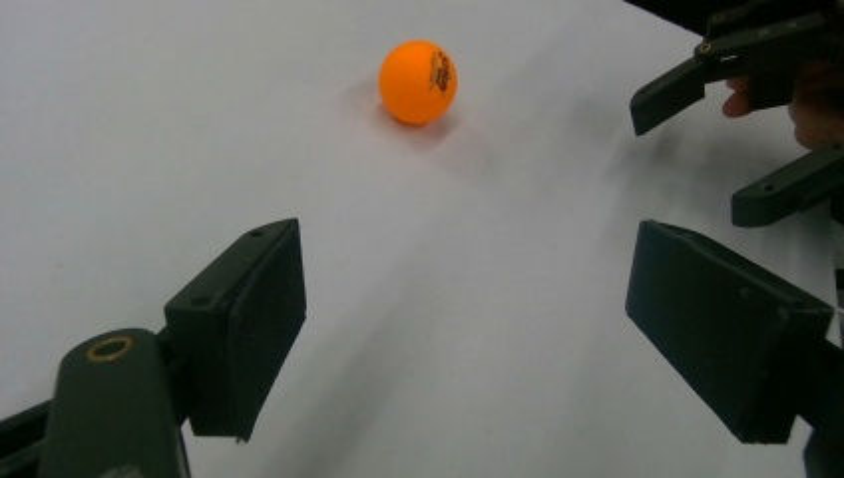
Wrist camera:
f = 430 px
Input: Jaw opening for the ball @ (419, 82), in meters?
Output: 0.038 m
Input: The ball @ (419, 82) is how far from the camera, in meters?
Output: 0.203 m
